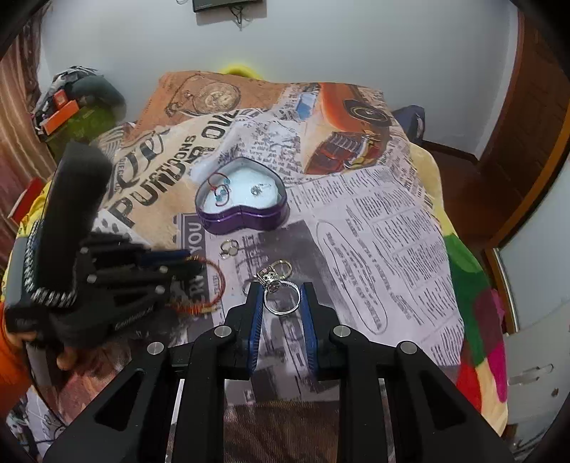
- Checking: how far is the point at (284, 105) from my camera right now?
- 0.570 meters.
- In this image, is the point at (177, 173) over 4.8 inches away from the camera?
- Yes.
